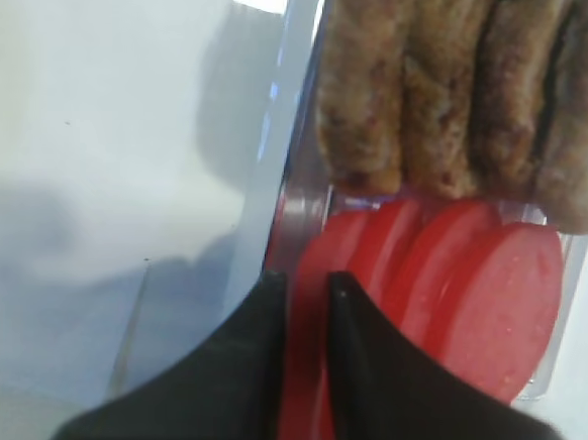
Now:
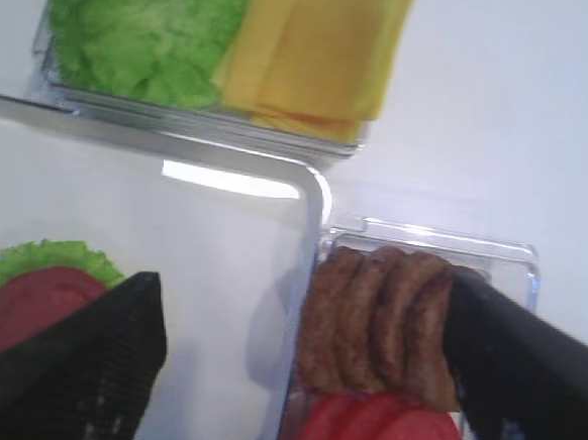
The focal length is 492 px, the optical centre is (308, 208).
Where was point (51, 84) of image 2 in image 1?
out of view
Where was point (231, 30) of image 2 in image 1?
out of view
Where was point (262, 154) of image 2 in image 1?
out of view
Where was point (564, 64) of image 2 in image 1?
out of view
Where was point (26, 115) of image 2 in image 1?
out of view
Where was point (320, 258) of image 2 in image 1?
out of view
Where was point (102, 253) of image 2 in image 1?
out of view
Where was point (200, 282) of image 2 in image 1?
out of view
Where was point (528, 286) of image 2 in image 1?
out of view
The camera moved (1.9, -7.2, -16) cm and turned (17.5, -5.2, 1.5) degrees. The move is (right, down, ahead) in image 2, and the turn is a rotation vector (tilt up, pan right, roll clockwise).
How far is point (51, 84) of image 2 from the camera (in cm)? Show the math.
Match in image 1: out of view, so can't triangulate
Estimated depth ≈ 29.0 cm
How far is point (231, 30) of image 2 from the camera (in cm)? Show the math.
Match in image 1: out of view, so can't triangulate
Estimated depth ≈ 32.7 cm
